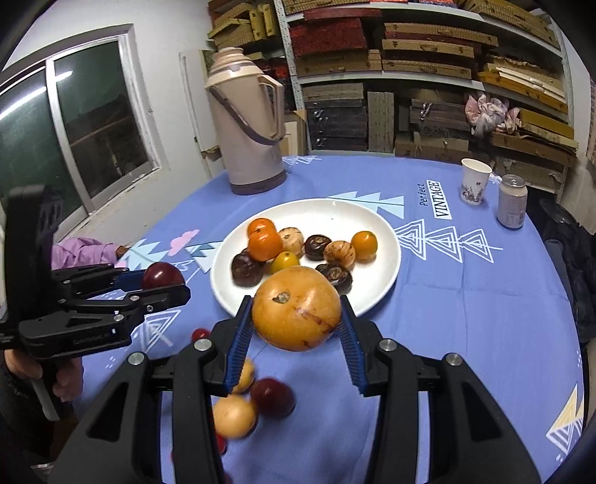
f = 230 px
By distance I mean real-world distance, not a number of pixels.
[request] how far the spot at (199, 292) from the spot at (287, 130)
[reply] approx. 131.4 centimeters
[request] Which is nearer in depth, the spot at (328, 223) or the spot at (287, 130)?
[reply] the spot at (328, 223)
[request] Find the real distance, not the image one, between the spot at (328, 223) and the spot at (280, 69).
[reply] approx. 162.5 centimeters
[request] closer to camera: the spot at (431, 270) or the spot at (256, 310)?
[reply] the spot at (256, 310)
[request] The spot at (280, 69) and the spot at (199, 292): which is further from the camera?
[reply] the spot at (280, 69)
